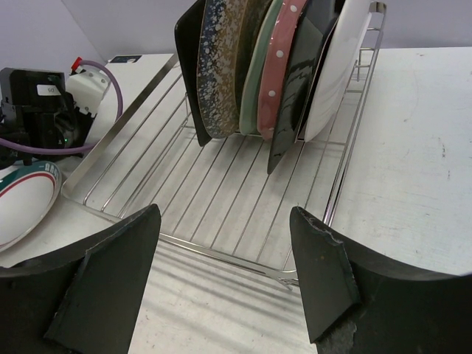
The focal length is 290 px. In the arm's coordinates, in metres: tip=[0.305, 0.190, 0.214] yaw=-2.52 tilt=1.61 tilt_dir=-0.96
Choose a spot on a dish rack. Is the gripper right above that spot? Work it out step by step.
Dish rack: at (225, 210)
Where the gripper would land: (286, 320)
Offset right in the image: about -0.068 m
Offset up in the image: about 0.146 m
Image right, in the arm's axes = (cos(yaw), sin(yaw)) = (cos(-2.52), sin(-2.52)) = (-0.813, -0.582)
Image up, in the arm's axes = (-sin(yaw), cos(yaw)) = (0.582, -0.813)
Move = offset right * image right + offset up * image up = -0.068 * (-0.813, -0.582) + 0.146 * (0.582, -0.813) = (0.140, -0.079) m
Goal = tip + move = (0.305, 0.190) + (0.140, -0.079) = (0.445, 0.111) m
Distance to move = sqrt(0.140^2 + (-0.079)^2) = 0.161 m
Lined up (within 0.02 m)? 0.161 >= 0.02, so no
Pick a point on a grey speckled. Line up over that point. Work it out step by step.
Grey speckled: at (223, 15)
Where the gripper would land: (286, 320)
Offset right in the image: about 0.003 m
Offset up in the image: about 0.188 m
Image right, in the arm's axes = (cos(yaw), sin(yaw)) = (cos(-2.52), sin(-2.52)) = (-0.813, -0.582)
Image up, in the arm's axes = (-sin(yaw), cos(yaw)) = (0.582, -0.813)
Move = offset right * image right + offset up * image up = 0.003 * (-0.813, -0.582) + 0.188 * (0.582, -0.813) = (0.107, -0.155) m
Goal = tip + move = (0.305, 0.190) + (0.107, -0.155) = (0.412, 0.035) m
Distance to move = sqrt(0.107^2 + (-0.155)^2) = 0.188 m
Already lined up (within 0.02 m)? 0.188 >= 0.02, so no
